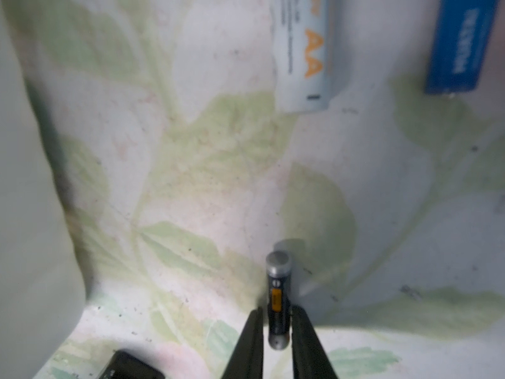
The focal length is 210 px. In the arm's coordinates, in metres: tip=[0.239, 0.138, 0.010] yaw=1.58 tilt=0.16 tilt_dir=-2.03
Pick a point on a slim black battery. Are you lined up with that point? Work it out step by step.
Slim black battery: pixel (279, 295)
Going straight down, the gripper lands at: (272, 316)
Offset right in the picture: about 0.003 m
Offset up in the picture: about 0.021 m
Picture right, in the arm's axes = (cos(yaw), sin(yaw)) = (cos(1.58), sin(1.58)) = (-0.009, 1.000)
Picture up, in the arm's axes = (-sin(yaw), cos(yaw)) = (-1.000, -0.009)
Move = offset right * picture right + offset up * picture up = 0.003 * (-0.009, 1.000) + 0.021 * (-1.000, -0.009) = (-0.021, 0.003) m
Target = tip + move = (0.239, 0.138) + (-0.021, 0.003) = (0.218, 0.141) m
Length of the move = sqrt((-0.021)^2 + 0.003^2) = 0.021 m
Lined up (within 0.02 m)? 0.021 >= 0.02, so no
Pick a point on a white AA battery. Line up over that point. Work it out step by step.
White AA battery: pixel (302, 65)
Going straight down, the gripper lands at: (272, 316)
Offset right in the picture: about 0.008 m
Offset up in the picture: about 0.090 m
Picture right, in the arm's axes = (cos(yaw), sin(yaw)) = (cos(1.58), sin(1.58)) = (-0.009, 1.000)
Picture up, in the arm's axes = (-sin(yaw), cos(yaw)) = (-1.000, -0.009)
Move = offset right * picture right + offset up * picture up = 0.008 * (-0.009, 1.000) + 0.090 * (-1.000, -0.009) = (-0.090, 0.007) m
Target = tip + move = (0.239, 0.138) + (-0.090, 0.007) = (0.149, 0.145) m
Length of the move = sqrt((-0.090)^2 + 0.007^2) = 0.090 m
Lined up already (within 0.02 m)? 0.090 >= 0.02, so no
